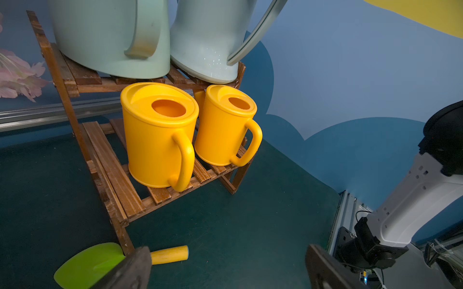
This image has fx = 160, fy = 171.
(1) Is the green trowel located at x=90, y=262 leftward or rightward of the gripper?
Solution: left
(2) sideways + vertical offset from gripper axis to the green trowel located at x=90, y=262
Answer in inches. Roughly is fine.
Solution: left: 9 inches; down: 7 inches
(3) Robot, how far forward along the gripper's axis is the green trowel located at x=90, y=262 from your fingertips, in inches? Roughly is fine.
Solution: 4 inches
